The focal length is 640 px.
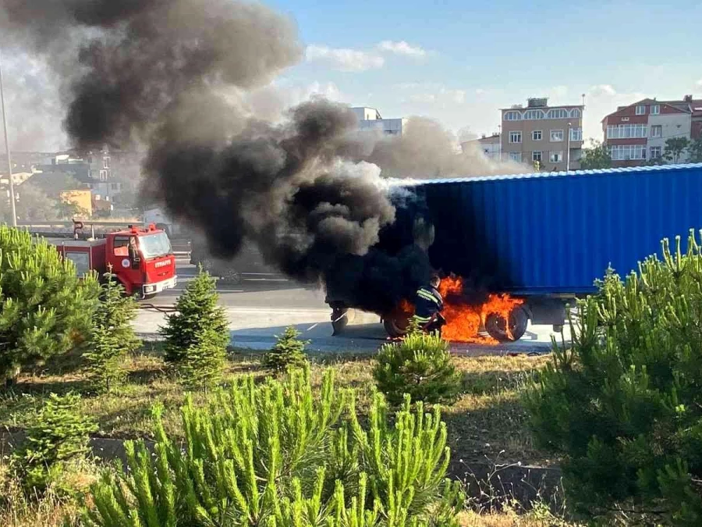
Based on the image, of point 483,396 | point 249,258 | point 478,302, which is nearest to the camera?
point 483,396

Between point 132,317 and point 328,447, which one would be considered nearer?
point 328,447

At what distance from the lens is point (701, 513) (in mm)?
3090

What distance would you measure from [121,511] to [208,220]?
12.3m

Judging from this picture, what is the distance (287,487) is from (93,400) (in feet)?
25.1

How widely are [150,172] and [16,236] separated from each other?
566 centimetres

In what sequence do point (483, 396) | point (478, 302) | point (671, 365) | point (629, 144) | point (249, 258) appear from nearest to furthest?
point (671, 365) → point (483, 396) → point (478, 302) → point (249, 258) → point (629, 144)

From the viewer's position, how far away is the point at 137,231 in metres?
17.3

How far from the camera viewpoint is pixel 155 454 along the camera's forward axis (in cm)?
254

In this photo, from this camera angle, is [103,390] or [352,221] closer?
[103,390]

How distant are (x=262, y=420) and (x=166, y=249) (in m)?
16.5

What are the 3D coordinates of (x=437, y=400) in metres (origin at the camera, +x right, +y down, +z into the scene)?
(1.01, 1.60, 7.51)

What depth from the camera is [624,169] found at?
39.4 feet

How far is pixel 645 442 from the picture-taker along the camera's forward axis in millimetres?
3356

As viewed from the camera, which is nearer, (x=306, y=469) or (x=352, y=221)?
(x=306, y=469)

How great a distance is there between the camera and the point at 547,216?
12193 millimetres

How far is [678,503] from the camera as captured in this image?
3189 millimetres

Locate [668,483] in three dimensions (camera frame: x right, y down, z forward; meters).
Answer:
(1.56, 1.09, 3.17)

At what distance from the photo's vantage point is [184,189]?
575 inches

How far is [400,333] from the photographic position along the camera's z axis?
1296 centimetres

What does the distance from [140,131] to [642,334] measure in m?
13.9

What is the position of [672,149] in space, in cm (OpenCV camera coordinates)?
(2382, -843, 4751)

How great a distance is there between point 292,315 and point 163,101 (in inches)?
243
